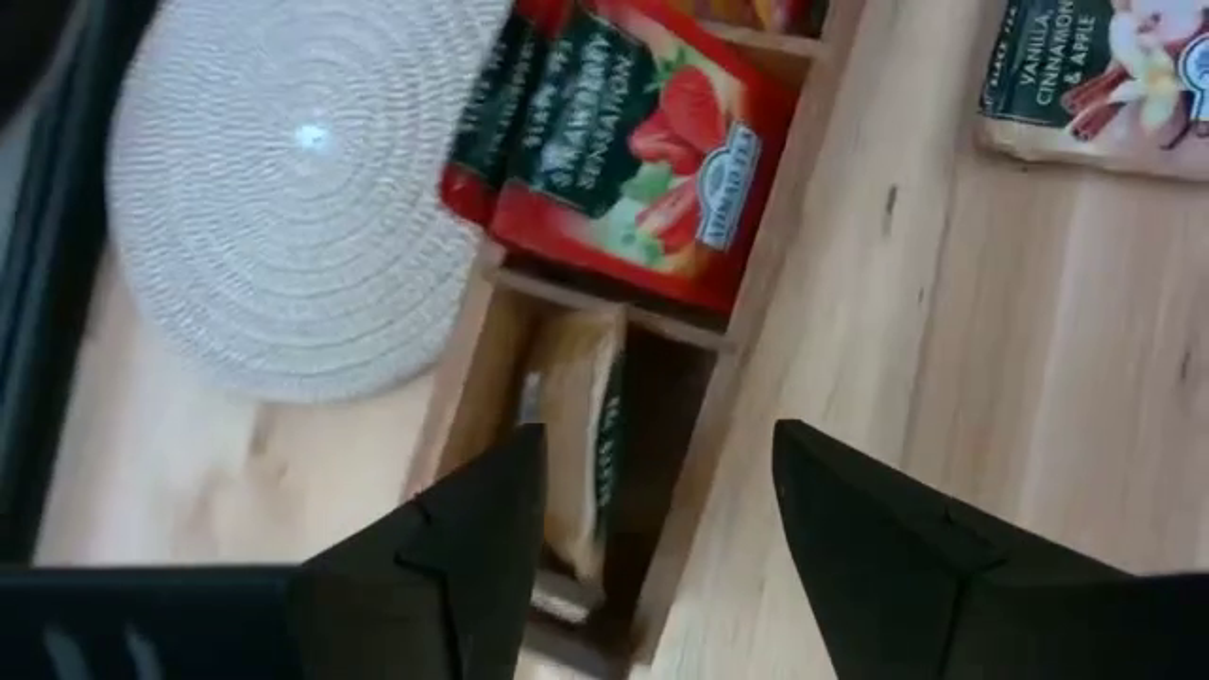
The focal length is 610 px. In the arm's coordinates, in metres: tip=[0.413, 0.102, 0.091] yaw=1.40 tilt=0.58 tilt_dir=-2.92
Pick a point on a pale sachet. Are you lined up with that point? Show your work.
Pale sachet: at (580, 444)
Where the gripper would land: (692, 453)
Gap right in the image ≈ -0.025 m
Gap up in the image ≈ 0.002 m
Image right, in the arm's axes = (cos(yaw), sin(yaw)) = (cos(1.40), sin(1.40)) = (0.170, 0.985)
Image up, in the arm's axes = (-sin(yaw), cos(yaw)) = (-0.985, 0.170)
Move = gap right × image right + gap up × image up = -0.025 × (0.170, 0.985) + 0.002 × (-0.985, 0.170) = (-0.006, -0.024) m
Goal = tip + move = (0.413, 0.102) + (-0.006, -0.024) = (0.407, 0.078) m
Distance to move = √((-0.006)² + (-0.024)²) = 0.025 m
Lined up (within 0.02 m)? 0.025 ≥ 0.02, so no
